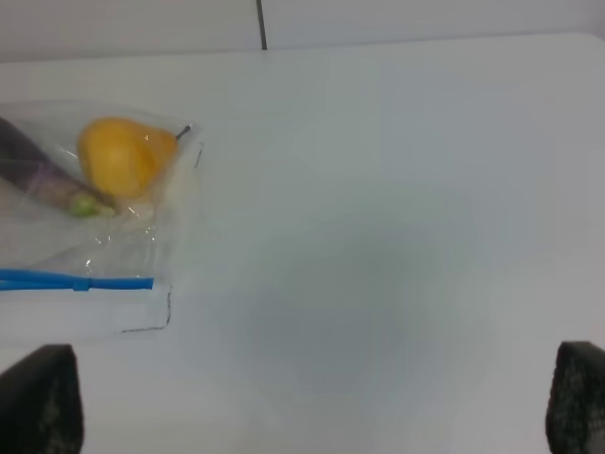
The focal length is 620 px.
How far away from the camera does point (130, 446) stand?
1.307 feet

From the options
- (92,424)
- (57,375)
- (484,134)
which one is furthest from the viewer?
(484,134)

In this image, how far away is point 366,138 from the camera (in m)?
0.577

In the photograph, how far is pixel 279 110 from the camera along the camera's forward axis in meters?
0.618

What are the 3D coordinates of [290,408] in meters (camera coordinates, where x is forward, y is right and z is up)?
(0.404, -0.008, -0.118)

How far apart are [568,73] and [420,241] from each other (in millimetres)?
261

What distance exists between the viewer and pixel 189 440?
1.303ft

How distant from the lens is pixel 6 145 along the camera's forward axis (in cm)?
56.9

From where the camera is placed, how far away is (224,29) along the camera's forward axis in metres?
0.683

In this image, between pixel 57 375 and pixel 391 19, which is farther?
pixel 391 19

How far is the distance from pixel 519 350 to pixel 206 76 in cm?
43.2

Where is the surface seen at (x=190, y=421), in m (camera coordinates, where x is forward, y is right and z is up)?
(0.405, -0.073, -0.127)

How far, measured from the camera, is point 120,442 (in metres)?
0.401

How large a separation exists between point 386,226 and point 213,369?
0.179 metres

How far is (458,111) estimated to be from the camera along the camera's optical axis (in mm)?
589

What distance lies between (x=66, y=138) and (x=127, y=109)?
0.068m

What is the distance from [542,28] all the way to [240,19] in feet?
1.048

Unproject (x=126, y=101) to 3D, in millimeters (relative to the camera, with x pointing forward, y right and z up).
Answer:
(654, -186, 133)

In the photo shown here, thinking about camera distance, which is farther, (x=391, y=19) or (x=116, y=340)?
(x=391, y=19)

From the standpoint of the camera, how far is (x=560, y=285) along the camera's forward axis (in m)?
0.447

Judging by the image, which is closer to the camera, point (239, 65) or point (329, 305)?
point (329, 305)

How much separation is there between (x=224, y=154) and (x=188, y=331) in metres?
0.194

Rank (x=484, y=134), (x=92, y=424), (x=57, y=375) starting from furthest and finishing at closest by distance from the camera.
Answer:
(x=484, y=134), (x=92, y=424), (x=57, y=375)
